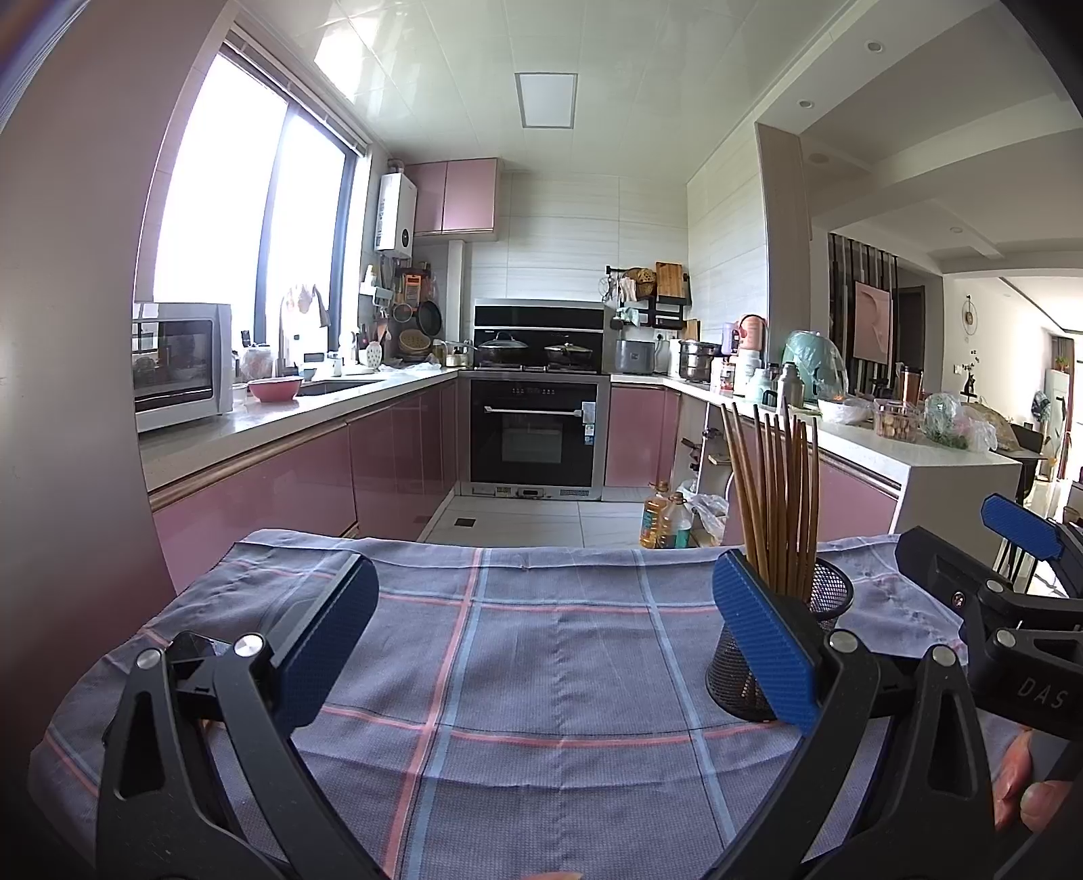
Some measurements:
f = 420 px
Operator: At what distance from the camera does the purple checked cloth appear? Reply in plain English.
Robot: The camera is 0.7 ft from the purple checked cloth.
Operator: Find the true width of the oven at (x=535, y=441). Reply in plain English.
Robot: Close to 2.7 ft.
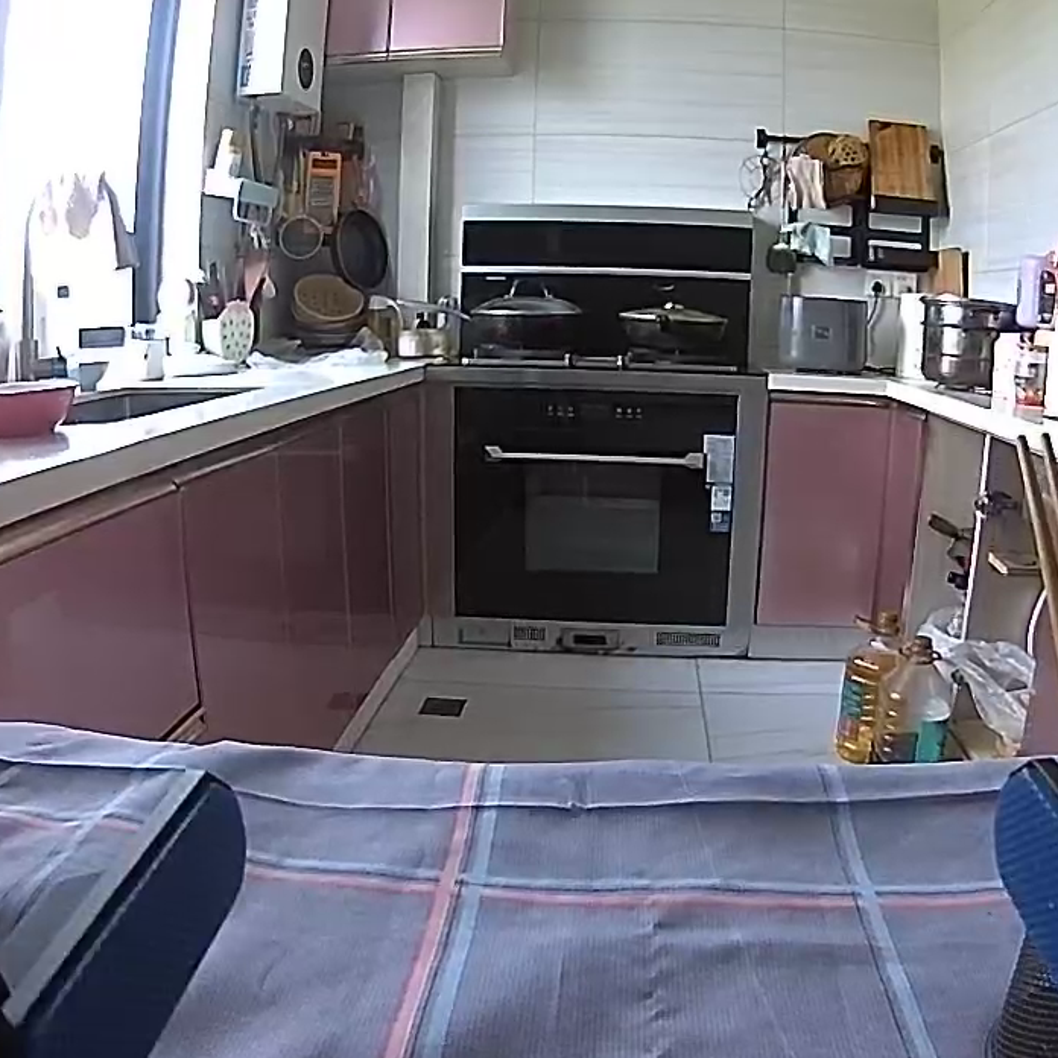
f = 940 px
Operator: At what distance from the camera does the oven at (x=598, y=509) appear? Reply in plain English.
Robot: The camera is 8.2 ft from the oven at (x=598, y=509).
